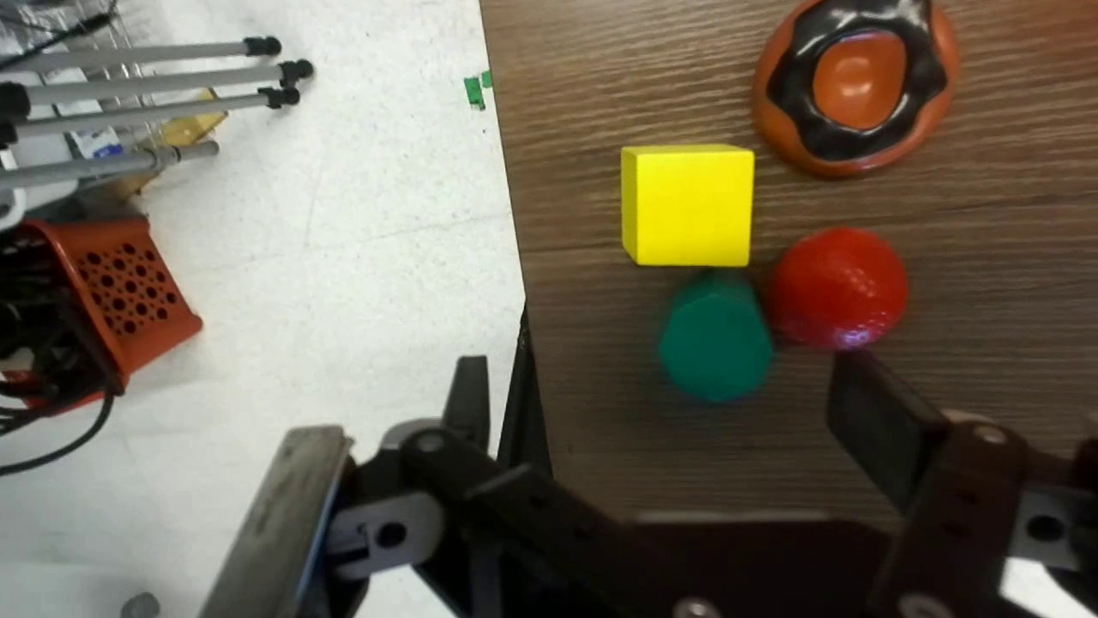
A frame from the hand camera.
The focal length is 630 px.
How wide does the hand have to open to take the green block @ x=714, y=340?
3.8cm
